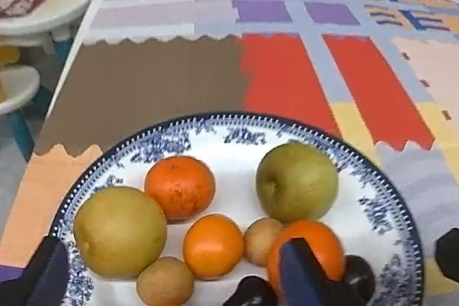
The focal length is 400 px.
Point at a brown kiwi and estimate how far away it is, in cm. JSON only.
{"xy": [166, 280], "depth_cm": 18.4}
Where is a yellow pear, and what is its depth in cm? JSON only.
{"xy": [120, 234], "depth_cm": 18.6}
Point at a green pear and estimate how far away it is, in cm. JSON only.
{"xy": [297, 183], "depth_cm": 20.1}
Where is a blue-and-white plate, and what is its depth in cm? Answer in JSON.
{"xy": [387, 214], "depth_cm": 21.6}
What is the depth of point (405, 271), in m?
0.186
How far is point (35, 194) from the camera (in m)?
0.256
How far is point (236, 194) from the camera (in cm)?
24.7
